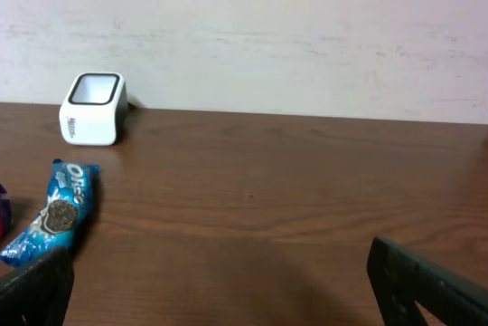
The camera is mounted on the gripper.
- fingertips to the blue Oreo pack along approach axis: 14.5 cm.
- the blue Oreo pack lateral offset: Left by 15.4 cm.
